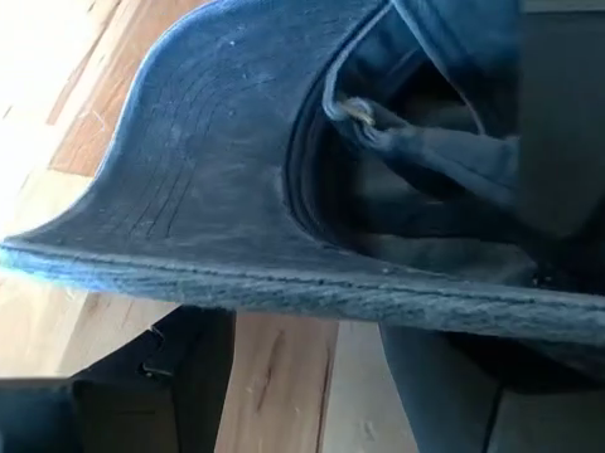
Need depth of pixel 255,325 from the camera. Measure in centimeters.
14.1 centimeters
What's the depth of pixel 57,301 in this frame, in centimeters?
14.1 centimeters
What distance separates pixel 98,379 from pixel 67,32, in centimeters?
21.0 centimeters
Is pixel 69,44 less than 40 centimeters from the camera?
yep
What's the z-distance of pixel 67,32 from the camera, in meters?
0.200 meters
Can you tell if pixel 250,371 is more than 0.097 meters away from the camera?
yep
